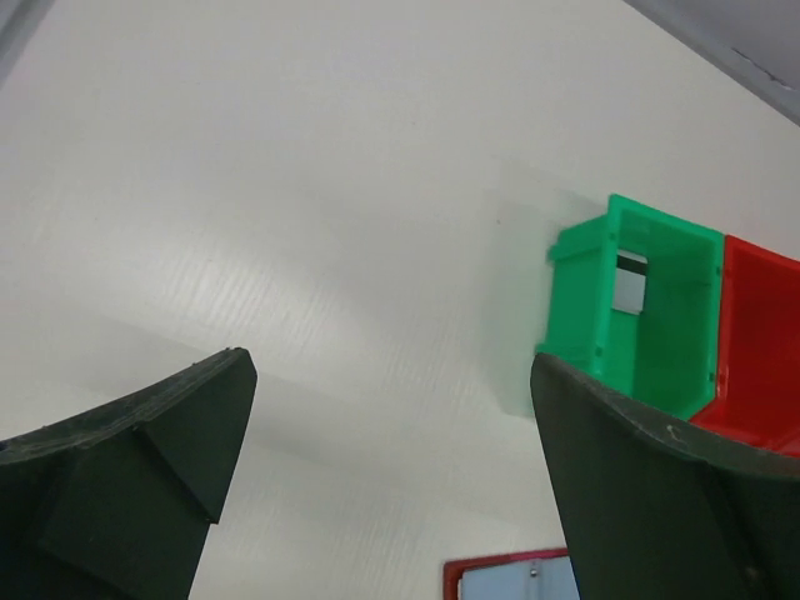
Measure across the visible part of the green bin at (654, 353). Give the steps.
True span ≈ 13.8 cm
Edge pixels: (554, 271), (717, 331)
Apparent span = √((717 − 554)² + (331 − 271)²) = 174 px
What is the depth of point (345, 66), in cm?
40.0
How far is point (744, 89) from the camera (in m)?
0.560
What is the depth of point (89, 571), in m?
0.076
